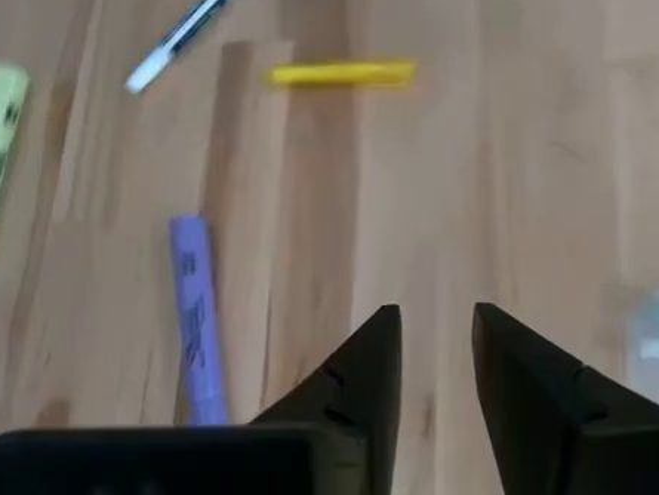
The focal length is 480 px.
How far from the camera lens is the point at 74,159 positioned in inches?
11.79

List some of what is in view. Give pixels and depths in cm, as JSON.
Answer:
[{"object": "purple marker", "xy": [197, 322], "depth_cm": 24.5}]

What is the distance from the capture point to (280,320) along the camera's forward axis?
0.25 meters

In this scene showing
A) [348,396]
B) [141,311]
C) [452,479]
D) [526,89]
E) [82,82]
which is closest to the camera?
[348,396]

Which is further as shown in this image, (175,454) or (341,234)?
(341,234)

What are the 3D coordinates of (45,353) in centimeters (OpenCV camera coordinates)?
(-15.0, 5.6, 27.7)

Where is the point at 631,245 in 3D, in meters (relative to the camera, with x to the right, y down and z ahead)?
(0.151, -0.001, 0.221)

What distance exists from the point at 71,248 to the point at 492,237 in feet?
0.76

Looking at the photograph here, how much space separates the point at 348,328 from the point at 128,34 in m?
0.23

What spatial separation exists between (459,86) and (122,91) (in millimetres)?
200

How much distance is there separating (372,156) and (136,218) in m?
0.14

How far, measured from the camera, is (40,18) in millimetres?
327

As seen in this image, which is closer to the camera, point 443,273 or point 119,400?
point 443,273

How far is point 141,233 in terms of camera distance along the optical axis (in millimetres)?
280

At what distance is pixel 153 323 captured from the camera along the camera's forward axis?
0.876 ft

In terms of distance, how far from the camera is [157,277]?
0.27 meters

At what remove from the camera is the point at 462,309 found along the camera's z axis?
23.3cm

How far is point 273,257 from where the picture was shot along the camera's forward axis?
261mm
